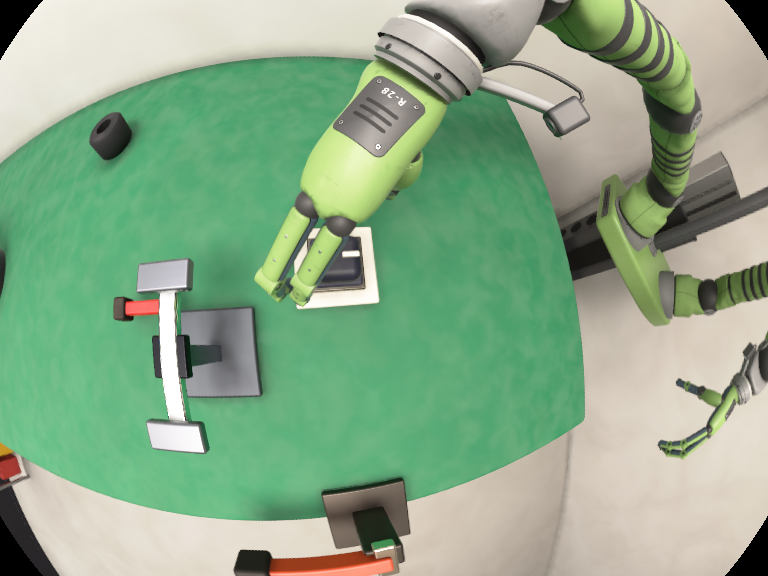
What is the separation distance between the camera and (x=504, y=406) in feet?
1.195

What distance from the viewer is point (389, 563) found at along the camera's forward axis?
0.573ft

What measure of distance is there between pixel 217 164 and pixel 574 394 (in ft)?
2.456

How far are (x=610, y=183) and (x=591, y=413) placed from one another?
142.4cm

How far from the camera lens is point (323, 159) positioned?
0.408 feet

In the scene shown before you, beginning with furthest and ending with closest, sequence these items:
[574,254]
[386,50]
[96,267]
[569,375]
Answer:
1. [574,254]
2. [569,375]
3. [96,267]
4. [386,50]

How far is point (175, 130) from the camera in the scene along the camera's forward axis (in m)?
0.315

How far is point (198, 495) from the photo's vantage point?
8.94 inches

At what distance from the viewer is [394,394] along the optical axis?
32.8cm

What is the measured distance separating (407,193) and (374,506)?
454 millimetres

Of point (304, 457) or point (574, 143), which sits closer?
point (304, 457)

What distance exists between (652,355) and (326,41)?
1813 millimetres

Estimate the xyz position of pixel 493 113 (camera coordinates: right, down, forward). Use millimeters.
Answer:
(259, -414, 508)

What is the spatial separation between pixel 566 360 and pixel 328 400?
1.402 feet

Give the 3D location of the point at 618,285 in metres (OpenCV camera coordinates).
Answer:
(1.308, -0.014, 1.101)

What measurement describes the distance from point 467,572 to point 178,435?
2098 mm

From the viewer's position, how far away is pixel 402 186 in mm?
169

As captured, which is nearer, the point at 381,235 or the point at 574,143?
the point at 381,235

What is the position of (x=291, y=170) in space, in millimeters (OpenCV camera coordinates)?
(-136, -173, 354)

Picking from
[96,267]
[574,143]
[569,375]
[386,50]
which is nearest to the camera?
[386,50]

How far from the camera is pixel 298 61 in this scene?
40.6 centimetres

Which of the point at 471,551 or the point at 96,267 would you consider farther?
the point at 471,551

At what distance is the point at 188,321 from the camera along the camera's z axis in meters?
0.269
